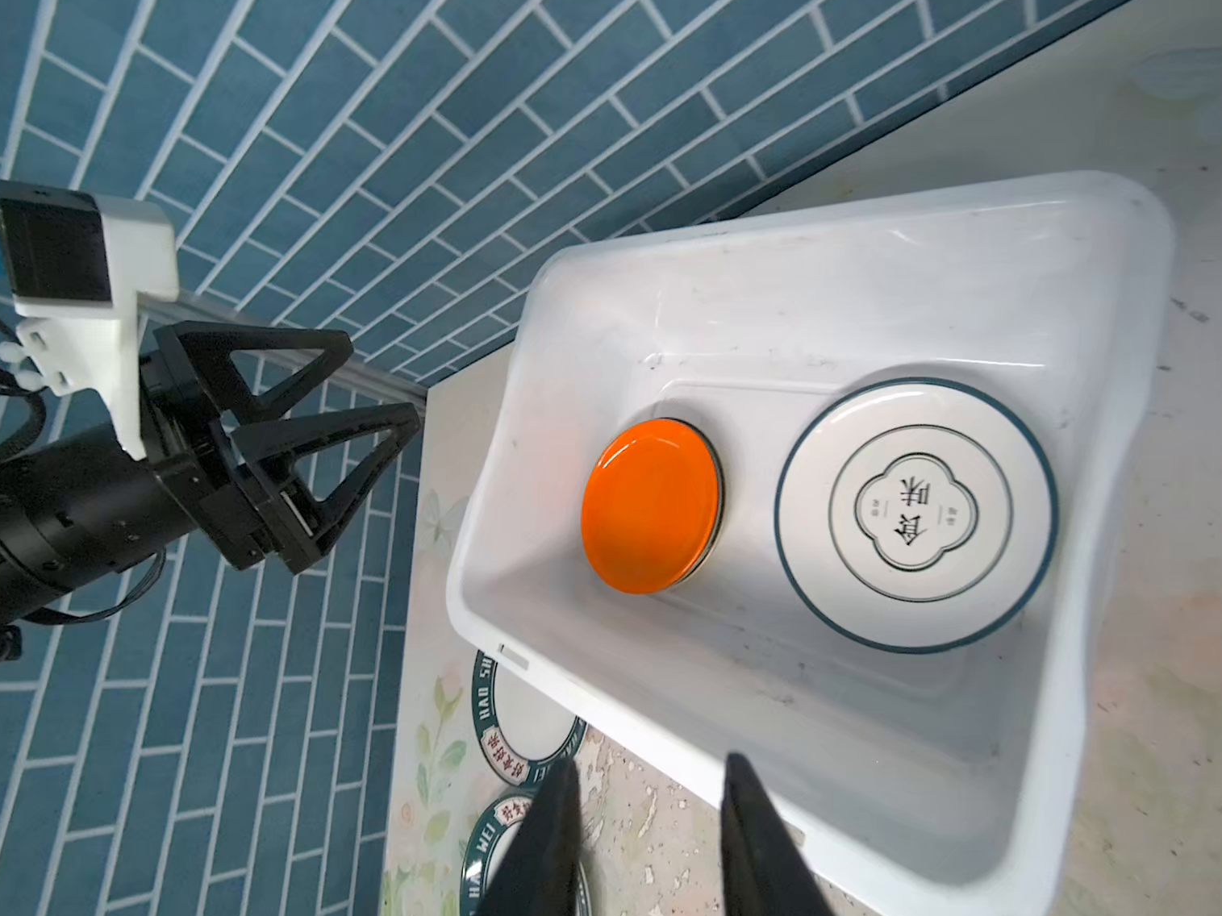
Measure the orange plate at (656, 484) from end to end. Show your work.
True size ≈ 14.6 cm
Edge pixels: (651, 420), (651, 592)
Size in pixels = 592 − 420 = 172 px
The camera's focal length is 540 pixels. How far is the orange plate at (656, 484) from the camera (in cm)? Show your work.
Distance from the camera = focal length × true size ÷ size in pixels = 540 × 14.6 ÷ 172 = 45.8 cm
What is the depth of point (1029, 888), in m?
0.203
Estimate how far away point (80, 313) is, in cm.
19.4
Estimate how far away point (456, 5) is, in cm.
38.2
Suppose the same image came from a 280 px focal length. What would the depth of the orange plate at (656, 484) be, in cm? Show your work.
Distance from the camera = focal length × true size ÷ size in pixels = 280 × 14.6 ÷ 172 = 23.8 cm
